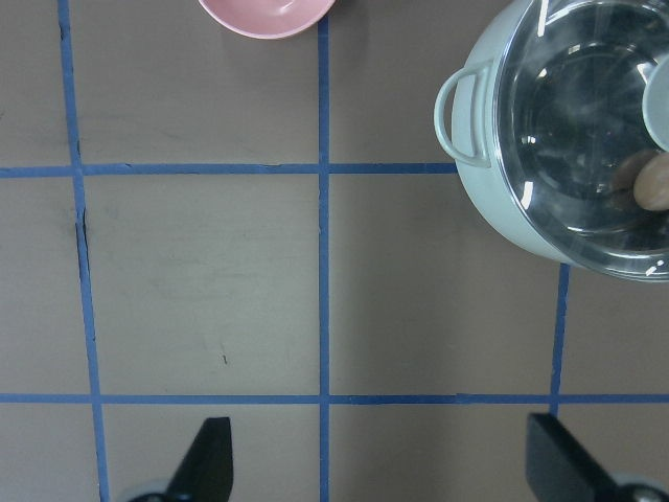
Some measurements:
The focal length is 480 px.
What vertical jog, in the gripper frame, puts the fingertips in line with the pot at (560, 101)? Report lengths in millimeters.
up 159 millimeters

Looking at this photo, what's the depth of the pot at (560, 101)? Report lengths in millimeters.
about 414 millimeters

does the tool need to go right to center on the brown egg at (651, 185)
yes

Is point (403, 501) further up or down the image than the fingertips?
down

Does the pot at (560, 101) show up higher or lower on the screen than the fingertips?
higher

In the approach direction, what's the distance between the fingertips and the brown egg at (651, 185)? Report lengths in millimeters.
about 246 millimeters

